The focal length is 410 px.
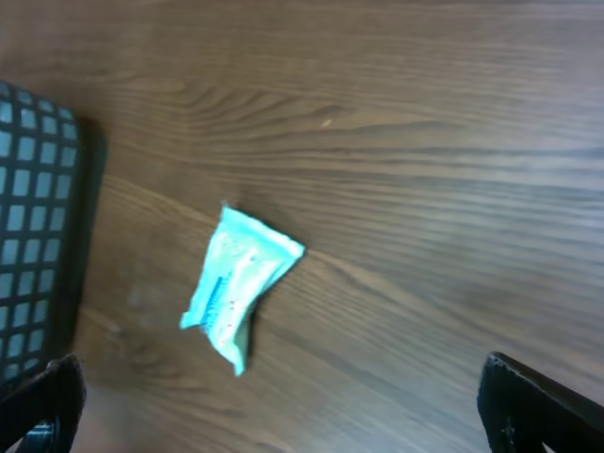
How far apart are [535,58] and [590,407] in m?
0.259

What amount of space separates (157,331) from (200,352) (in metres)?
0.064

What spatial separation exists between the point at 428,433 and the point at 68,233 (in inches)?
16.60

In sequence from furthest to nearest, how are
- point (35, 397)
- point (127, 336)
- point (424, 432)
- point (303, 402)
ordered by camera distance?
1. point (127, 336)
2. point (303, 402)
3. point (424, 432)
4. point (35, 397)

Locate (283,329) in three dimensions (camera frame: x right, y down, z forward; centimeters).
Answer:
(-1.6, 8.7, 34.8)

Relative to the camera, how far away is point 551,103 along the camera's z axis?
26.0 cm

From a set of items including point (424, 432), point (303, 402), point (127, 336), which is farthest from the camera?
point (127, 336)

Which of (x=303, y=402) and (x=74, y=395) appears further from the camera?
(x=303, y=402)

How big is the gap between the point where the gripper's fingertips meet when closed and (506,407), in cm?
4.8

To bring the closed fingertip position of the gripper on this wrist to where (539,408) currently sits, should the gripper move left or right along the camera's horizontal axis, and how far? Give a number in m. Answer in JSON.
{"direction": "right", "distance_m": 0.048}

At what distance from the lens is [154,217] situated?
1.429ft

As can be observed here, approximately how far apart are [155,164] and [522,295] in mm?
364

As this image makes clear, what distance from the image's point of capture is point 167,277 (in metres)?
0.421

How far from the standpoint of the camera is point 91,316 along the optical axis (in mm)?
487

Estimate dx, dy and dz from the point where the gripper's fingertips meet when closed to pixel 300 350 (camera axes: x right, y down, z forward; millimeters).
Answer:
(4, 68, 245)

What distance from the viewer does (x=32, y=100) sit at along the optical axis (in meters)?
0.410

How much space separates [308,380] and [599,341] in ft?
0.652

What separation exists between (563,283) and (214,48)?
0.357m

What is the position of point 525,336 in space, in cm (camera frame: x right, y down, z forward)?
(13.9, 6.9, 26.2)

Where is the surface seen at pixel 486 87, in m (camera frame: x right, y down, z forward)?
(0.123, -0.093, 0.279)

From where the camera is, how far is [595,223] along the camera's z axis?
0.808 ft

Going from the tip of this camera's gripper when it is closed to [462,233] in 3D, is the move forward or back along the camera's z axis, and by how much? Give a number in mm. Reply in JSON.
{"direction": "forward", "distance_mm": 188}

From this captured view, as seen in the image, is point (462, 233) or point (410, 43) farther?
point (410, 43)

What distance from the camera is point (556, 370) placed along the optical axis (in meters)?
0.253

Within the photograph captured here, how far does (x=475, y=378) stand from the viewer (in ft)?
0.901

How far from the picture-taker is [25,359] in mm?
447

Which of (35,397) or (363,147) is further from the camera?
(363,147)
